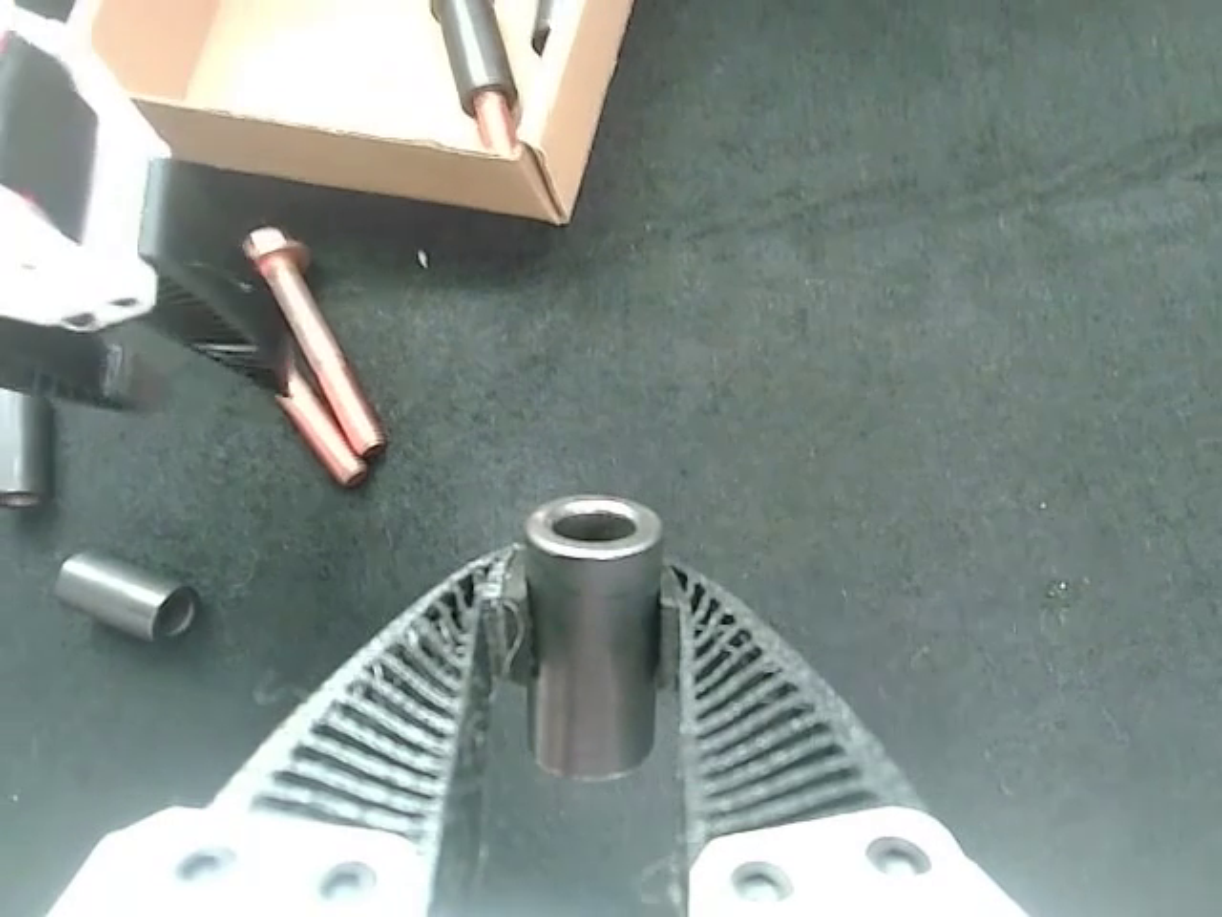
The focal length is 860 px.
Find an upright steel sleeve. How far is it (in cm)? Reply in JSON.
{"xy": [590, 639], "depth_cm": 12.0}
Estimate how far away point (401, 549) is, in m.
0.251
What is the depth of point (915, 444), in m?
0.230
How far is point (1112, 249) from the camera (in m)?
0.233
